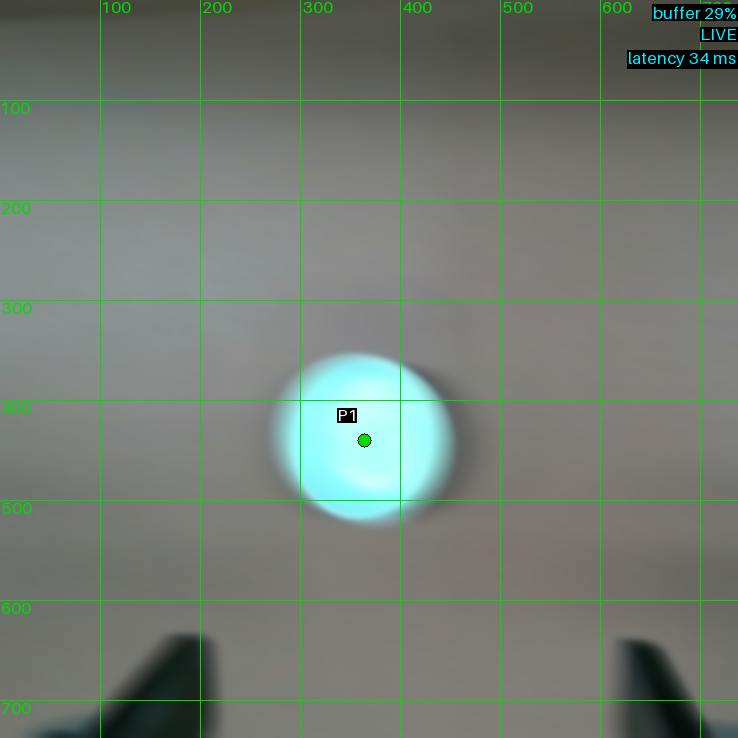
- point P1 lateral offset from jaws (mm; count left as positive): +67
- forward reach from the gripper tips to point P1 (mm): 380
